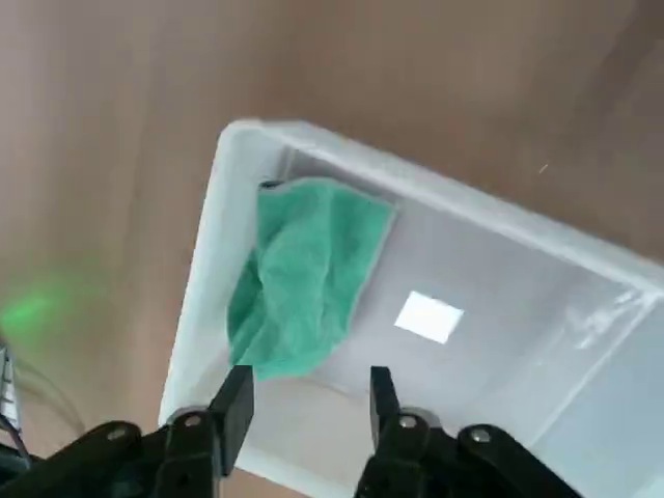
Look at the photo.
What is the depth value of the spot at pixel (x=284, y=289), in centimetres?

~28.6 cm

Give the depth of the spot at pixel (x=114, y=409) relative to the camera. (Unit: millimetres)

~472 mm

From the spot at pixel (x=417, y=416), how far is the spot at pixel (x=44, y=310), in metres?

~0.456 m

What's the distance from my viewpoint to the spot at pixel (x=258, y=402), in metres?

~0.396 m

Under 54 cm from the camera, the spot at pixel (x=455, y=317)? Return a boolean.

true

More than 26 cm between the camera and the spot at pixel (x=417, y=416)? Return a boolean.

false

